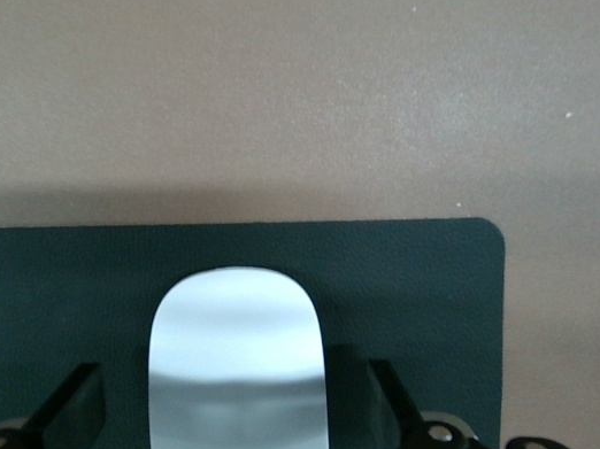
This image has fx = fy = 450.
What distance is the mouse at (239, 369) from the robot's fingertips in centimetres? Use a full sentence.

Measured at the fingertips, my distance to the mouse at (239, 369) is 1.8 centimetres.

